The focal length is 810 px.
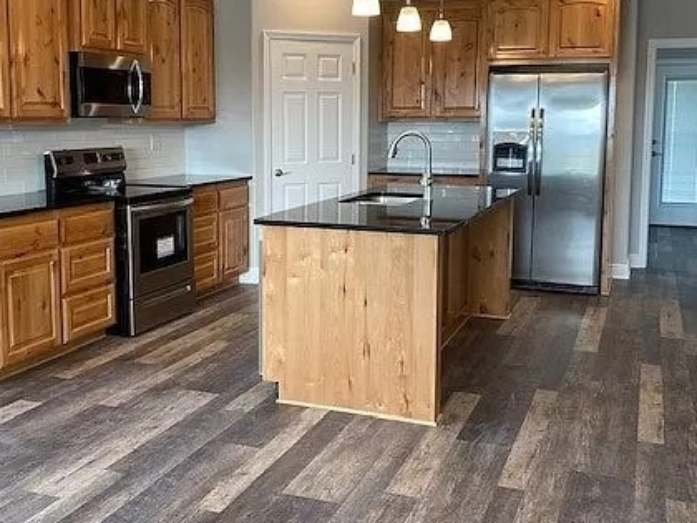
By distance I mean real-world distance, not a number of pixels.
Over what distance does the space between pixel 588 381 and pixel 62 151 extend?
3.45 metres

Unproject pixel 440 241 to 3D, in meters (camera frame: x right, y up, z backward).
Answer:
(0.40, 0.09, -3.54)

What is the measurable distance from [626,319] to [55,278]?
371 centimetres

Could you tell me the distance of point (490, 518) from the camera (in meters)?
2.85

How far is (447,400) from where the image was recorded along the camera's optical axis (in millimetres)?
3997

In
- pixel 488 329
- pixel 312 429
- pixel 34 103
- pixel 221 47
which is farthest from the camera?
pixel 221 47

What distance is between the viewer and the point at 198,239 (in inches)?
230

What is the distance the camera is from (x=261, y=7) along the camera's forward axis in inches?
247

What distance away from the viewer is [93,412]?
3787mm

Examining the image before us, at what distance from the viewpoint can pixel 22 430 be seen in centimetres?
355

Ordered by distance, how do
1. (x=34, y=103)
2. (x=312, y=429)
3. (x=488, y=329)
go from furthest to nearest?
(x=488, y=329), (x=34, y=103), (x=312, y=429)

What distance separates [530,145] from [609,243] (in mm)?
998

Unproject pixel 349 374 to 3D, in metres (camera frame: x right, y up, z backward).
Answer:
(0.00, -0.53, -3.82)

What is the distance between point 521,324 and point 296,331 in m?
2.09

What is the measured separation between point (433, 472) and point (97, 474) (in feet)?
4.29

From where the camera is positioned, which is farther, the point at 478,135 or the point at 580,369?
the point at 478,135

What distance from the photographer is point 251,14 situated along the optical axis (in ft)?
20.5

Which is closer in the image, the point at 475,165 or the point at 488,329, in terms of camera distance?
the point at 488,329

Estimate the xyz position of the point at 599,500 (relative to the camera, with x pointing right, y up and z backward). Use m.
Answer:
(0.90, -0.86, -2.98)

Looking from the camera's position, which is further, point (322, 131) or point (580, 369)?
point (322, 131)

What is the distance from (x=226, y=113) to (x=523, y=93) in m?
2.37

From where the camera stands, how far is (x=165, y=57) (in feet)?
19.1

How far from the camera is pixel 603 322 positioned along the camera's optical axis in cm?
549
